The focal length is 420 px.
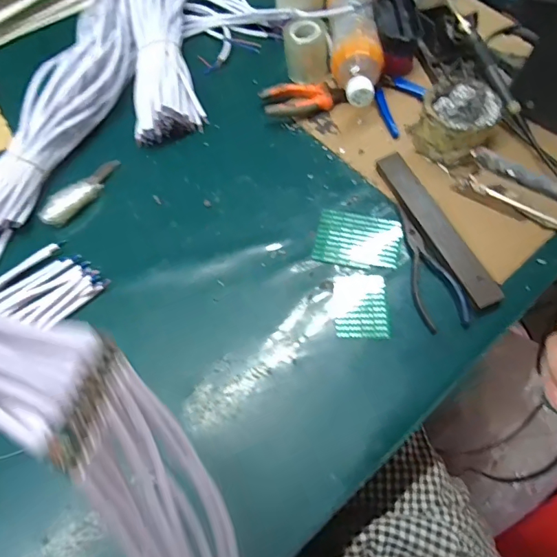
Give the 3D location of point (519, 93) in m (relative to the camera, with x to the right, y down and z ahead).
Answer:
(0.299, -0.230, 0.526)

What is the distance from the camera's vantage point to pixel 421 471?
49.6cm

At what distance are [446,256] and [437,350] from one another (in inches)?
4.03

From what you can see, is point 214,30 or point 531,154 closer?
point 531,154

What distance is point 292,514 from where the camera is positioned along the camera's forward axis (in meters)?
0.369

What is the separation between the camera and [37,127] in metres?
0.521

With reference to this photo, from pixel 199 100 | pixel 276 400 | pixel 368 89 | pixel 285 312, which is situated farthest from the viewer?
pixel 199 100

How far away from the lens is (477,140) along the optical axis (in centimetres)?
48.5

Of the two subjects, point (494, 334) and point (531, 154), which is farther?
point (531, 154)

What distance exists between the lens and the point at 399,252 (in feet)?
1.551

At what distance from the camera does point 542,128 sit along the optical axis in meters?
0.531

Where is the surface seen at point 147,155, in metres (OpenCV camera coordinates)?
(-0.173, -0.163, 0.561)

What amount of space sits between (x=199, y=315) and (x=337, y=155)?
268 millimetres

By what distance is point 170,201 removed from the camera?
52.8 cm

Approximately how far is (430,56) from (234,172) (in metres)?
0.321

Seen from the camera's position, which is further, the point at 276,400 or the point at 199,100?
the point at 199,100

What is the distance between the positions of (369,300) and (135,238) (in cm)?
28.2

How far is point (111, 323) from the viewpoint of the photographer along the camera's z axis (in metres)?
0.442

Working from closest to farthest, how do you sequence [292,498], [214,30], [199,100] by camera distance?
[292,498]
[199,100]
[214,30]

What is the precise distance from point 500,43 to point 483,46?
0.057 meters

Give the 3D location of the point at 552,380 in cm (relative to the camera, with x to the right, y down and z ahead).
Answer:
(18.6, 6.9, 28.9)

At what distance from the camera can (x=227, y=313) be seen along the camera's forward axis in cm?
45.6

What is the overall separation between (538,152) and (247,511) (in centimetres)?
51.1
